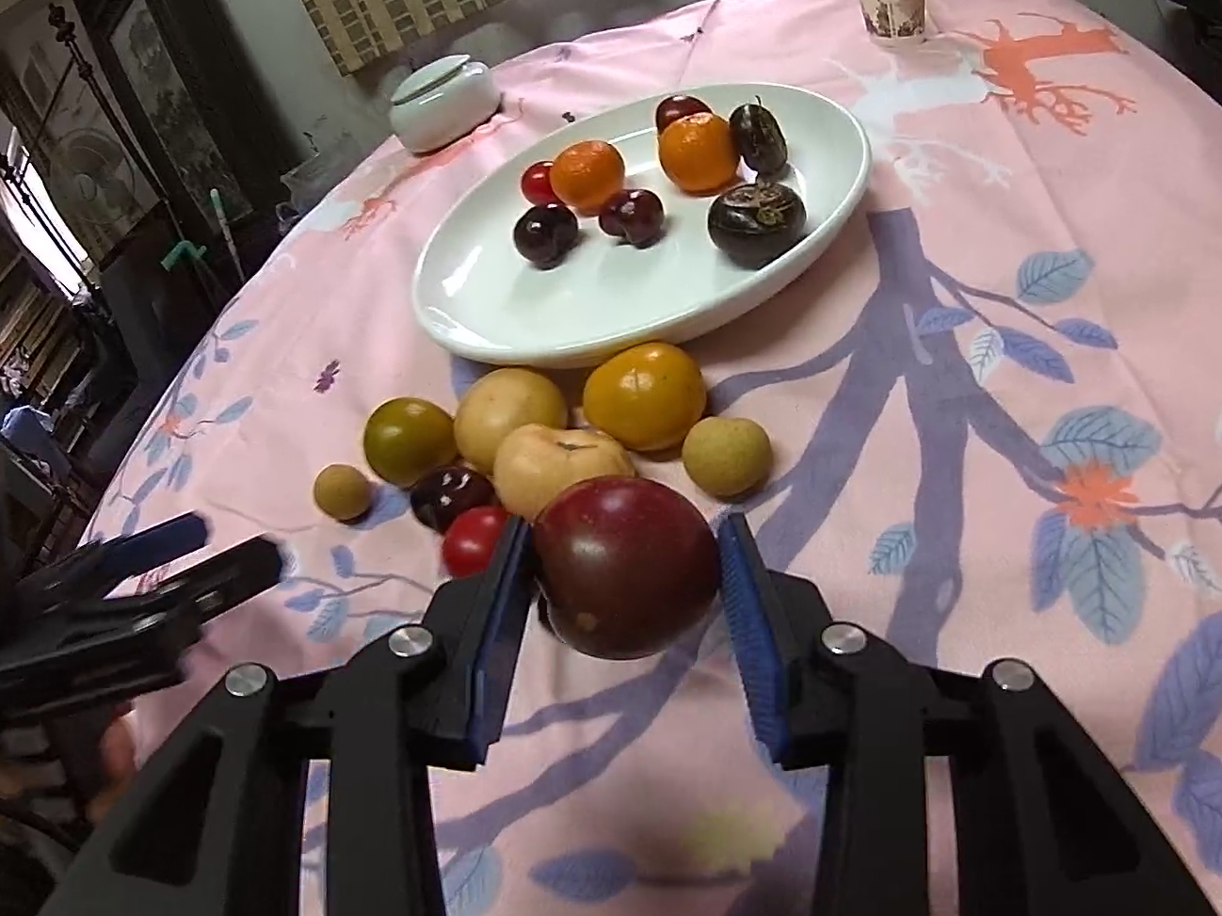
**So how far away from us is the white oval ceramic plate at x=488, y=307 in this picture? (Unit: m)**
The white oval ceramic plate at x=488, y=307 sits about 0.308 m away.

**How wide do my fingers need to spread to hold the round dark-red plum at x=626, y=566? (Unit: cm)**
My estimate is 3.6 cm.

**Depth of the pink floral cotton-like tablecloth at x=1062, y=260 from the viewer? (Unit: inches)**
Around 7.5 in.

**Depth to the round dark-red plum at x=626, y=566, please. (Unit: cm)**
Roughly 10.7 cm.

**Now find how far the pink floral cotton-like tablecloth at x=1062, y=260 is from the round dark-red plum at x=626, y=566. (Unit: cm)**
My estimate is 22.0 cm.

